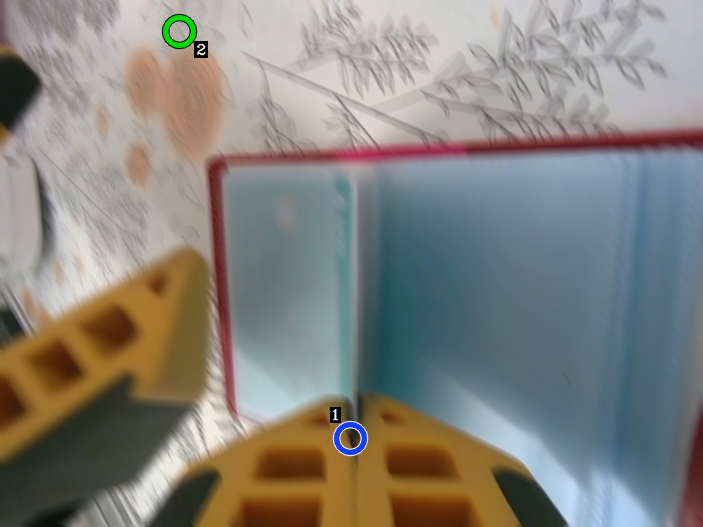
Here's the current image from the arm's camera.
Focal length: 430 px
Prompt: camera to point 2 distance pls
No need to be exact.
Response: roughly 18 centimeters

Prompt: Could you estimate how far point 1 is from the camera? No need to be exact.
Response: roughly 7 centimeters

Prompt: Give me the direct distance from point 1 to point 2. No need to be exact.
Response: roughly 18 centimeters

